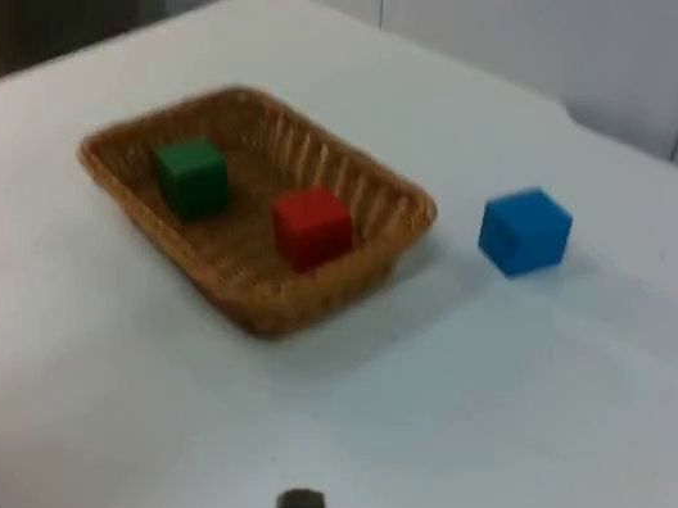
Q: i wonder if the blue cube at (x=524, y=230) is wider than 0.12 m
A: nope
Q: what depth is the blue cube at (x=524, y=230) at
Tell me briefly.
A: I'd say 0.606 m.
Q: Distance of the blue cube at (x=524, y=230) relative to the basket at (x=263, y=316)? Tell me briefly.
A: About 0.215 m, straight-line.
